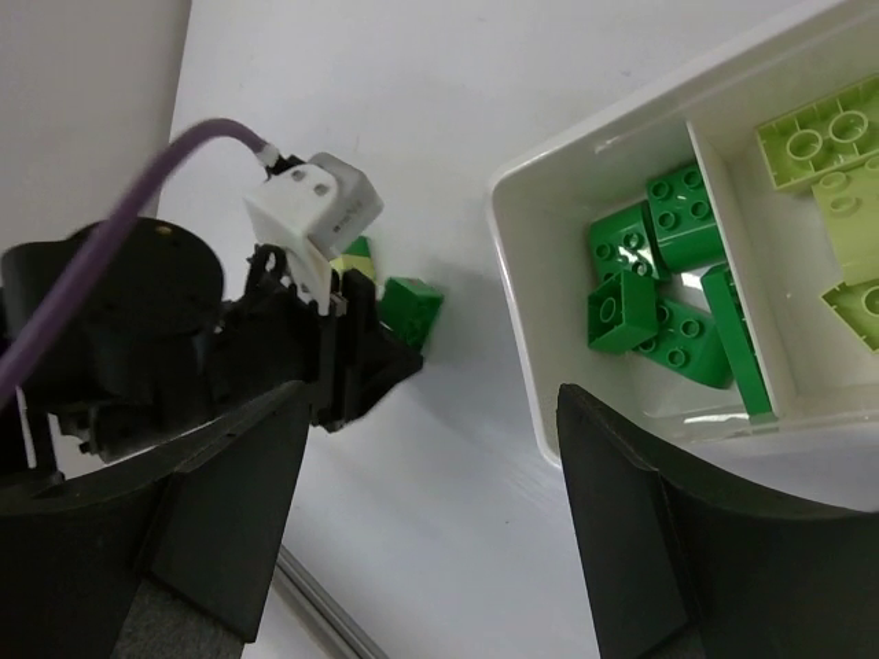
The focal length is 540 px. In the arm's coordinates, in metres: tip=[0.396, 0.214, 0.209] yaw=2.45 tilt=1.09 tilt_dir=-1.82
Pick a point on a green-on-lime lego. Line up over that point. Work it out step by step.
Green-on-lime lego: at (828, 136)
Where the gripper would land: (659, 377)
Offset right in the image ≈ 0.082 m
Offset up in the image ≈ 0.104 m
Image right, in the arm's axes = (cos(yaw), sin(yaw)) = (cos(2.45), sin(2.45)) = (-0.770, 0.638)
Image up, in the arm's axes = (-sin(yaw), cos(yaw)) = (-0.638, -0.770)
Move = offset right × image right + offset up × image up = 0.082 × (-0.770, 0.638) + 0.104 × (-0.638, -0.770) = (-0.129, -0.028) m
Target = tip + move = (0.396, 0.214) + (-0.129, -0.028) = (0.267, 0.186) m
Distance to move = √((-0.129)² + (-0.028)²) = 0.132 m
Lined up already (within 0.02 m)? 0.132 ≥ 0.02, so no
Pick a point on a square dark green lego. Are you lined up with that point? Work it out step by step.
Square dark green lego: at (621, 309)
Where the gripper would land: (659, 377)
Offset right in the image ≈ -0.004 m
Offset up in the image ≈ 0.035 m
Image right, in the arm's axes = (cos(yaw), sin(yaw)) = (cos(2.45), sin(2.45)) = (-0.770, 0.638)
Image up, in the arm's axes = (-sin(yaw), cos(yaw)) = (-0.638, -0.770)
Move = offset right × image right + offset up × image up = -0.004 × (-0.770, 0.638) + 0.035 × (-0.638, -0.770) = (-0.019, -0.030) m
Target = tip + move = (0.396, 0.214) + (-0.019, -0.030) = (0.377, 0.184) m
Distance to move = √((-0.019)² + (-0.030)²) = 0.036 m
Lined up (within 0.02 m)? 0.036 ≥ 0.02, so no
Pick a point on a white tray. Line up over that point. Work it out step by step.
White tray: at (701, 116)
Where the gripper would land: (659, 377)
Offset right in the image ≈ 0.041 m
Offset up in the image ≈ 0.112 m
Image right, in the arm's axes = (cos(yaw), sin(yaw)) = (cos(2.45), sin(2.45)) = (-0.770, 0.638)
Image up, in the arm's axes = (-sin(yaw), cos(yaw)) = (-0.638, -0.770)
Move = offset right × image right + offset up × image up = 0.041 × (-0.770, 0.638) + 0.112 × (-0.638, -0.770) = (-0.103, -0.060) m
Target = tip + move = (0.396, 0.214) + (-0.103, -0.060) = (0.293, 0.154) m
Distance to move = √((-0.103)² + (-0.060)²) = 0.119 m
Lined up already (within 0.02 m)? 0.119 ≥ 0.02, so no
